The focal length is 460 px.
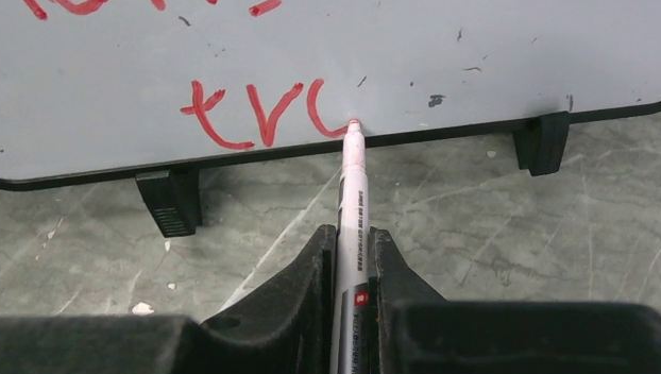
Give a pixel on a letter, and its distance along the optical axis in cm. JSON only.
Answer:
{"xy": [268, 136], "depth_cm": 18.3}

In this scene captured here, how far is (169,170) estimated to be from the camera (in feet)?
0.612

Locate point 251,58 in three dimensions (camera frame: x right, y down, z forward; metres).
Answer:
(-0.027, -0.044, 0.160)

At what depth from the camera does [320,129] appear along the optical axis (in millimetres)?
181

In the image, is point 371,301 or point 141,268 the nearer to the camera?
point 371,301

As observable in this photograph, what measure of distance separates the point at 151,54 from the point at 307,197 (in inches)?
3.46

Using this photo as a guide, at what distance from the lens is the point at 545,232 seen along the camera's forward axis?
209mm

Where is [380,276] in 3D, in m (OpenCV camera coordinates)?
(0.011, 0.020, 0.103)

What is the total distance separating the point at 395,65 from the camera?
16.3 centimetres

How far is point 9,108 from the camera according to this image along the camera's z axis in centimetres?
16.9

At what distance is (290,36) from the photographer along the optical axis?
0.154 metres

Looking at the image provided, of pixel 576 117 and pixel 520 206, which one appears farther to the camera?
pixel 520 206

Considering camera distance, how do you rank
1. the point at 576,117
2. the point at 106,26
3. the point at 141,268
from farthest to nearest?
the point at 141,268 → the point at 576,117 → the point at 106,26

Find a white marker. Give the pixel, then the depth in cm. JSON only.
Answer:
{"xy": [351, 207], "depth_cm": 14.7}

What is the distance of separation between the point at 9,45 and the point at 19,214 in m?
0.088

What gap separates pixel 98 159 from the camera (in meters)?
0.187

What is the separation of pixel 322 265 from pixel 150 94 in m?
0.094

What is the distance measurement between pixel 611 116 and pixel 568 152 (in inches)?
1.31

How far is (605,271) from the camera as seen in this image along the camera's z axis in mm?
206
